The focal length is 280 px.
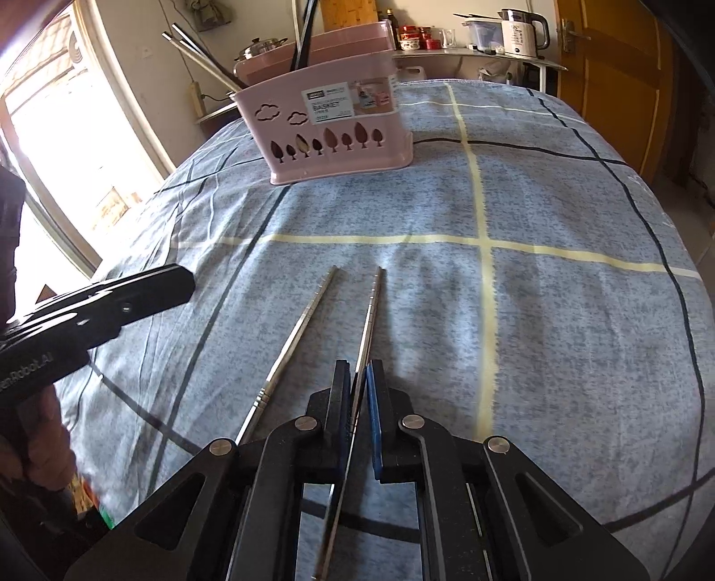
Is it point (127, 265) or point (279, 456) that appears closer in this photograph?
point (279, 456)

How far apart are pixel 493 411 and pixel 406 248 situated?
0.346 feet

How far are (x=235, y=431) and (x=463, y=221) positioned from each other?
0.606 feet

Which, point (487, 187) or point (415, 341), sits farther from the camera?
point (487, 187)

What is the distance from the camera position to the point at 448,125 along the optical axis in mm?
259

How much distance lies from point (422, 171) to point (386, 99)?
0.224ft

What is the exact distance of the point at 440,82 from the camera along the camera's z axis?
1.255ft

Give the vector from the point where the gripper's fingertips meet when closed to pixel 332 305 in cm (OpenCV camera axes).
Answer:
(-1.4, -3.3, 2.4)

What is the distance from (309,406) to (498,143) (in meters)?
0.28

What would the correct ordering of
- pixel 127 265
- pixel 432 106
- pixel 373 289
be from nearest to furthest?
pixel 373 289 < pixel 127 265 < pixel 432 106

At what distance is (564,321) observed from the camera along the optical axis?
113mm

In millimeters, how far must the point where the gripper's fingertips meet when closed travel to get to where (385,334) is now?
24

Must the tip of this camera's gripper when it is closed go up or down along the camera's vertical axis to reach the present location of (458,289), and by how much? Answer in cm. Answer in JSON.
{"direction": "up", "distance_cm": 4.2}

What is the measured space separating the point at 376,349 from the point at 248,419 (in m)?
0.08

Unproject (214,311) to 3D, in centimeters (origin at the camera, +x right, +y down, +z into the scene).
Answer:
(-9.9, 0.8, 17.5)

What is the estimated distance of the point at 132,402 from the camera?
144mm

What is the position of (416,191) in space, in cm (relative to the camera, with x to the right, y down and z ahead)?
(4.6, -8.3, 19.5)

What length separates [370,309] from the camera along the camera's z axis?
0.471 ft

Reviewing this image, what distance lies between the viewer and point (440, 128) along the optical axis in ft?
0.84

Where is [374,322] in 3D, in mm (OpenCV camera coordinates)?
(9, 11, 140)

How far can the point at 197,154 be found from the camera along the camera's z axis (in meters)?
0.45

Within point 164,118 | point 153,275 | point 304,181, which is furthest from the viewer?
point 164,118

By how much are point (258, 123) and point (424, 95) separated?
0.30 metres

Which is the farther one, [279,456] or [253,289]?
[253,289]

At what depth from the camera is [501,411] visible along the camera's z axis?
10.0 centimetres

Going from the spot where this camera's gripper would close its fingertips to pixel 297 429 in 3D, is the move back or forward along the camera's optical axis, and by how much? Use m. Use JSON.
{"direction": "back", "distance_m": 0.054}

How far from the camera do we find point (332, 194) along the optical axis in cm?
21.5
